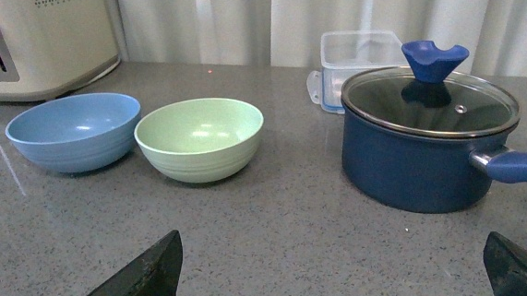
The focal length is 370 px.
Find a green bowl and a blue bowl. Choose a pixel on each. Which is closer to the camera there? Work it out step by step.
Green bowl: pixel (199, 140), depth ≈ 44.2 cm
Blue bowl: pixel (93, 140), depth ≈ 36.7 cm
Comparison: 36.7 < 44.2
Closer: blue bowl
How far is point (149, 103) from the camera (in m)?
0.580
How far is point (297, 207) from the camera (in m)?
0.355
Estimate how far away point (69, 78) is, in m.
0.594
